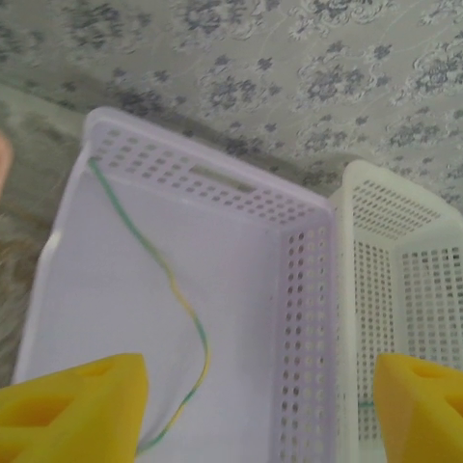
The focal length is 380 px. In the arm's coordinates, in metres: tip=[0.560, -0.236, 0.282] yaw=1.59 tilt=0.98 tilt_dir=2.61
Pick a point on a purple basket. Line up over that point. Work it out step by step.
Purple basket: pixel (313, 289)
Spot straight below the gripper: (52, 368)
Gap right in the picture ≈ 0.225 m
Gap up in the picture ≈ 0.078 m
Picture right, in the arm's axes = (cos(yaw), sin(yaw)) = (cos(1.59), sin(1.59)) = (-0.019, 1.000)
Picture up, in the arm's axes = (-sin(yaw), cos(yaw)) = (-1.000, -0.019)
Move = gap right × picture right + gap up × picture up = 0.225 × (-0.019, 1.000) + 0.078 × (-1.000, -0.019) = (-0.082, 0.224) m
Goal = tip + move = (0.560, -0.236) + (-0.082, 0.224) = (0.478, -0.012) m
Distance to move = √((-0.082)² + 0.224²) = 0.239 m
Lined up to begin with (within 0.02 m)? 0.239 ≥ 0.02, so no
